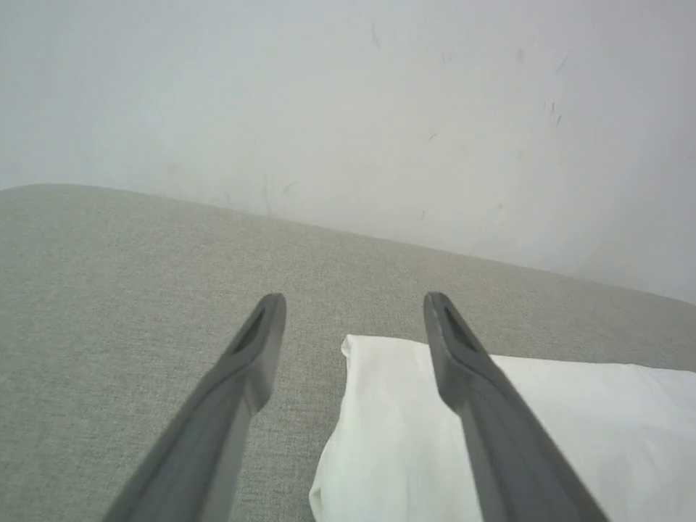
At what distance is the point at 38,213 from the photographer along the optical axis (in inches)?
14.51

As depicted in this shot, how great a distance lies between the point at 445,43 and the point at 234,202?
1.315ft

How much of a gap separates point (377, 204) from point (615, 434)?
1.462 feet

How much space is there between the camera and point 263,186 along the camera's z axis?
58.6cm

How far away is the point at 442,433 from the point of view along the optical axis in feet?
0.71

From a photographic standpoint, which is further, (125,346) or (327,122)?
(327,122)

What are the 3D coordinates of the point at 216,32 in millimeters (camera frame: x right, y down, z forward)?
(-176, -305, 471)

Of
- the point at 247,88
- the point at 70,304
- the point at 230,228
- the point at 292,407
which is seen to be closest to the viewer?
the point at 292,407

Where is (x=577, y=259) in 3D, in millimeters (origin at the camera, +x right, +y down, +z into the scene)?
(441, -3, 660)

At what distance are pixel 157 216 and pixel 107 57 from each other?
0.28 m

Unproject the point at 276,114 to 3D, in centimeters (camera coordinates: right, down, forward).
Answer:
(-10.6, -21.6, 52.8)

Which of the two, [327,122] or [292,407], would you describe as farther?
[327,122]

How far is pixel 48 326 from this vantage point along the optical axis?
0.828ft

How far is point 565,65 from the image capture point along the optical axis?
1.591ft

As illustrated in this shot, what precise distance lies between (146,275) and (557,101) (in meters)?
0.58

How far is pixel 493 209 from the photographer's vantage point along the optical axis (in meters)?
0.60

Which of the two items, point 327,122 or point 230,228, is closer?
point 230,228

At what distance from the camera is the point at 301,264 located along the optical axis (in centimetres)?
35.8

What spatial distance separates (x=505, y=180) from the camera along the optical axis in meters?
0.58

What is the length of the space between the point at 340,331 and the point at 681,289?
32.38 inches

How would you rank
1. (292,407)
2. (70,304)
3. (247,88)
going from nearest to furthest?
(292,407), (70,304), (247,88)

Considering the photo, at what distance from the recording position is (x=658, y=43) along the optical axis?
46.4 centimetres

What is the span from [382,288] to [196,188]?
1.312 feet
